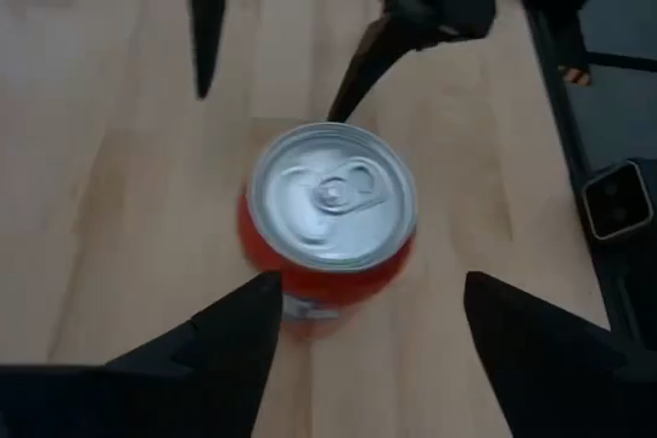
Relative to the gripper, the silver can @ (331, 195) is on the left.
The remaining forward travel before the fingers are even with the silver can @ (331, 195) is 0.033 metres.
